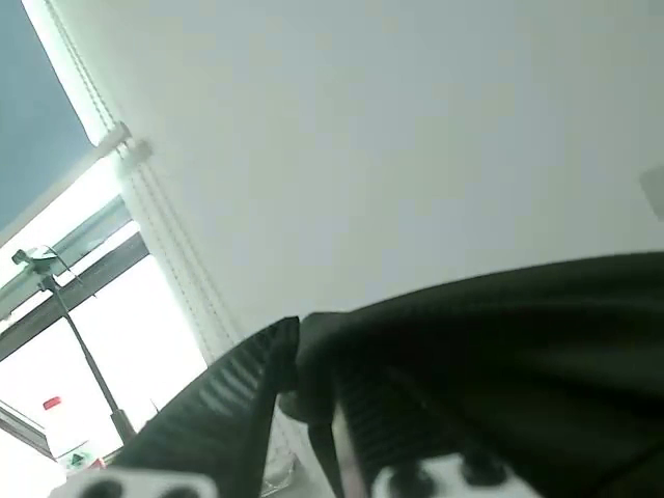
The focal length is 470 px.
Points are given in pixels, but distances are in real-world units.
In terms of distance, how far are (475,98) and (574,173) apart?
0.527ft

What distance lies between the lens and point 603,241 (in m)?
0.598

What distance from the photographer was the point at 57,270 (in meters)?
0.904

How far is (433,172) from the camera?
0.646 m

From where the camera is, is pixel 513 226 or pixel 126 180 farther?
pixel 126 180

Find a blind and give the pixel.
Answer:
[39, 114]

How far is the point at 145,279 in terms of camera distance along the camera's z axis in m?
0.934

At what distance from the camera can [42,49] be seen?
80.9cm

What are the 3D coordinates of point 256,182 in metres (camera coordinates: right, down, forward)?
(-0.112, -0.103, 0.711)

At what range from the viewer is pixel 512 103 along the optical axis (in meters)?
0.617

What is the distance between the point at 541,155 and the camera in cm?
61.2

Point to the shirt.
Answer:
[498,342]

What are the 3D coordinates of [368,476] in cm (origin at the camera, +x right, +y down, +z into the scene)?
(0.6, 3.8, 7.8)

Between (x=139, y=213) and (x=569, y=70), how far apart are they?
0.657 meters

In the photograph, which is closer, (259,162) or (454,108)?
(454,108)

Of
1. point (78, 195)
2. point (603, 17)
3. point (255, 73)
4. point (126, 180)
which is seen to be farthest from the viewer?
point (78, 195)

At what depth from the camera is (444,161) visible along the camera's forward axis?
0.642 metres

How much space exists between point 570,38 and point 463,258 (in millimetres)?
310

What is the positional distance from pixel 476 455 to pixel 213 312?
69.6 centimetres
